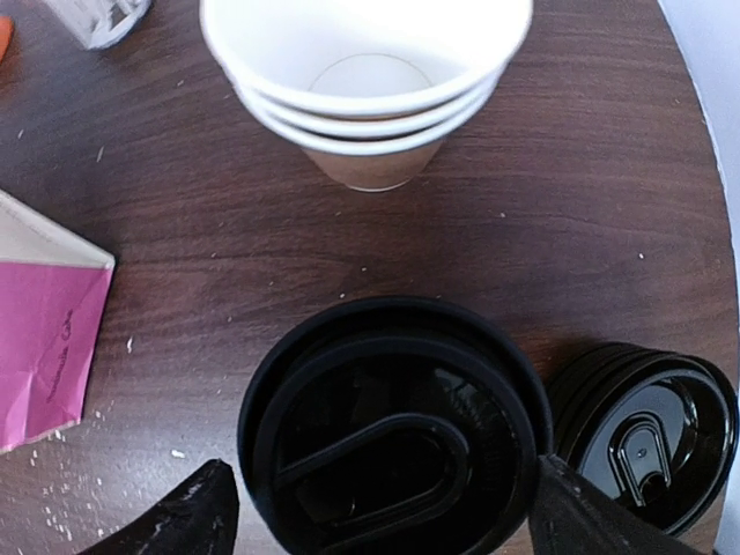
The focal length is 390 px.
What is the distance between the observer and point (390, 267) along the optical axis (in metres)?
0.19

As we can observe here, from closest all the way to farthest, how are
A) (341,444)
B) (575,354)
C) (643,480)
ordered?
(341,444), (643,480), (575,354)

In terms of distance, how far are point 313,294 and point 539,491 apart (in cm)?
13.9

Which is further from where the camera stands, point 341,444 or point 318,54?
point 318,54

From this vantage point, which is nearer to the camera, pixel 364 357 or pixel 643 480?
pixel 364 357

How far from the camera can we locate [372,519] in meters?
0.09

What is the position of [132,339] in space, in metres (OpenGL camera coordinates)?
(-0.140, -0.038, -0.195)

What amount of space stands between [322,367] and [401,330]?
21 mm

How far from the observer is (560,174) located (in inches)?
7.70

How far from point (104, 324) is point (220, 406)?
0.09 meters

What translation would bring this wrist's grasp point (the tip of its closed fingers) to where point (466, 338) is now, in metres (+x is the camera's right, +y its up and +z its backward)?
(0.020, 0.039, -0.001)

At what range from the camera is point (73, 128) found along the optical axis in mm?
206

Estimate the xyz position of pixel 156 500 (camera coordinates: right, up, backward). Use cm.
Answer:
(-13.5, -13.9, -18.8)

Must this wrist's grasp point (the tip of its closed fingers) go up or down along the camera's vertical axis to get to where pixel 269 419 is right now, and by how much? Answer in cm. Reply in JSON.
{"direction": "up", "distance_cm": 2.0}

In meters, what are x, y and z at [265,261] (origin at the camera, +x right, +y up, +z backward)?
(-0.057, 0.006, -0.196)

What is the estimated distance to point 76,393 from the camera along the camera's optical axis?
0.598 feet

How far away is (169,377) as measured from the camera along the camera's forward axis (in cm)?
19.3

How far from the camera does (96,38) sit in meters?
0.20

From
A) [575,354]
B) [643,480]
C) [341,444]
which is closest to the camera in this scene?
[341,444]

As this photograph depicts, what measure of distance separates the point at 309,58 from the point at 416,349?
131mm

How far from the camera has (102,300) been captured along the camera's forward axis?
0.19 m

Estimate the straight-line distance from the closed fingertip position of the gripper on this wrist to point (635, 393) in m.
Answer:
0.10

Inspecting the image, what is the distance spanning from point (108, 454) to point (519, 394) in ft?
0.80

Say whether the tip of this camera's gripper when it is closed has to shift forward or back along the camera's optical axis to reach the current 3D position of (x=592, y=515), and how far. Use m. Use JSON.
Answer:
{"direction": "back", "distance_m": 0.031}

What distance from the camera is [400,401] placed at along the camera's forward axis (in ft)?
0.29

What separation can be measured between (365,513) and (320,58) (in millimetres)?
174

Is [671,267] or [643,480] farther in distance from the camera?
[671,267]
